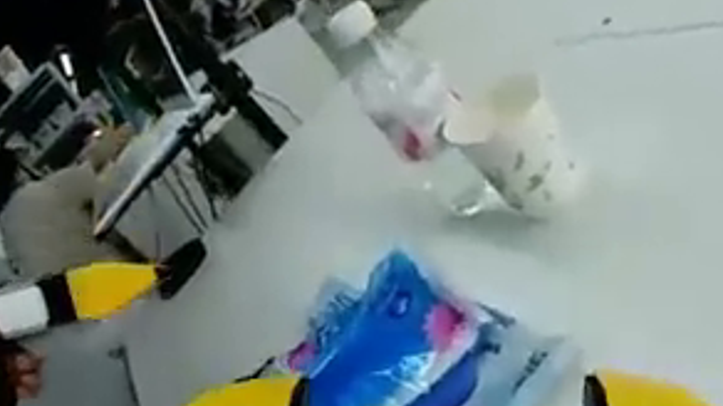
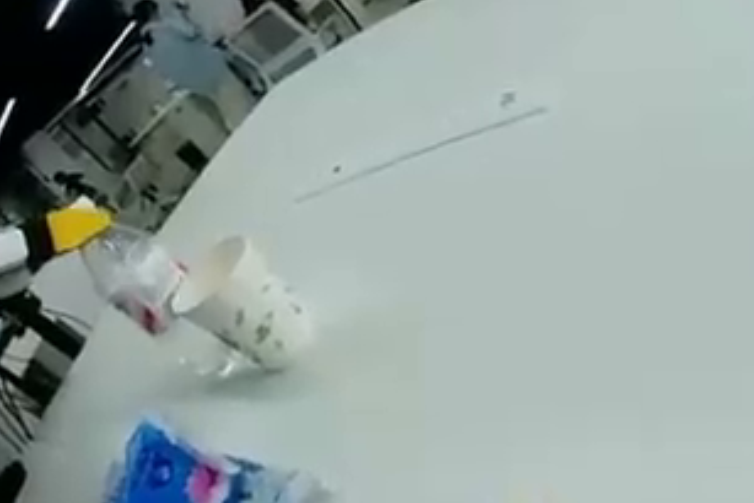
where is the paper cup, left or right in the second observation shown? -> left
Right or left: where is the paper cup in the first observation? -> right
